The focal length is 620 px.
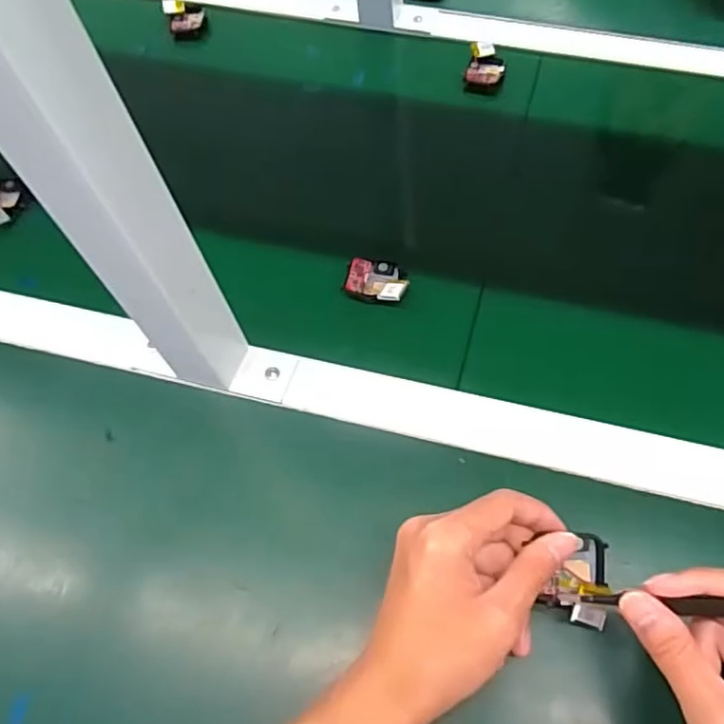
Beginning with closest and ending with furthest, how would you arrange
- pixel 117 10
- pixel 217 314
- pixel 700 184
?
1. pixel 217 314
2. pixel 117 10
3. pixel 700 184

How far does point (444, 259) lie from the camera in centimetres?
91.6

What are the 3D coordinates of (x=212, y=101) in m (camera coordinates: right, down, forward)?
(-0.132, -0.237, 0.571)

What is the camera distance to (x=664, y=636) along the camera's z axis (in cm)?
28.8

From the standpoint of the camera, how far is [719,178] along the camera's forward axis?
0.74 meters

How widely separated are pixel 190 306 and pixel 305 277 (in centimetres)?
12.2

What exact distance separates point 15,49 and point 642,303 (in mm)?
833

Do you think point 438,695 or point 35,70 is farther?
point 438,695

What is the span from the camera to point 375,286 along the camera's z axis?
492 millimetres

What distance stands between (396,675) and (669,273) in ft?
2.38

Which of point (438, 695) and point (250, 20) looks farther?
point (250, 20)

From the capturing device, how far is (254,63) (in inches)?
25.71

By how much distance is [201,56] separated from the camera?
660mm

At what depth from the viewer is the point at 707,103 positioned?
29.45 inches

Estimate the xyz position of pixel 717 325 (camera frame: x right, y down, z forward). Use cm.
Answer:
(46.8, -4.8, 76.5)

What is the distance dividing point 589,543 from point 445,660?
111mm

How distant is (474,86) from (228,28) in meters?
0.28

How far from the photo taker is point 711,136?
0.73m

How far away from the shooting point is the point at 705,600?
11.35 inches

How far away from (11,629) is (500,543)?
1.183 ft

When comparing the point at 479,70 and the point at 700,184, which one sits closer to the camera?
the point at 479,70

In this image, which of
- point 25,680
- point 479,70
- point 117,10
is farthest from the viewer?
point 117,10

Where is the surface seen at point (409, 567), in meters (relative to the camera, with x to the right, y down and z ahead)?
(0.026, 0.103, 0.317)
